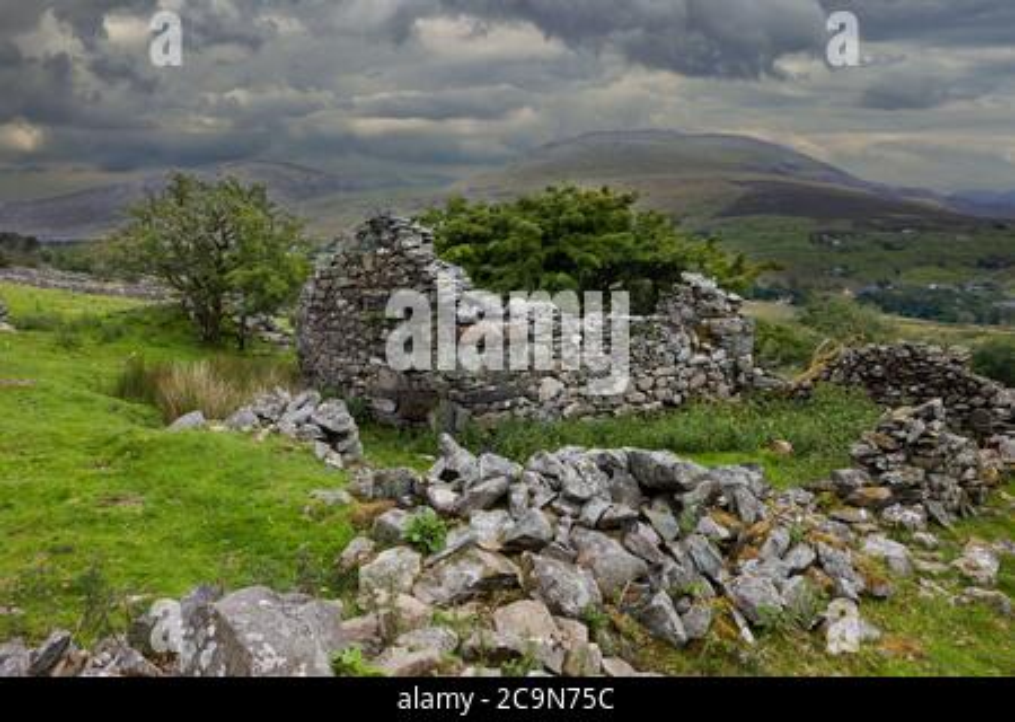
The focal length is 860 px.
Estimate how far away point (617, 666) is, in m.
6.527
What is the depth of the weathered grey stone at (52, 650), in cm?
595.3
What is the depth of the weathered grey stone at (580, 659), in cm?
638.3
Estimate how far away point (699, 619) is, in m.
7.277
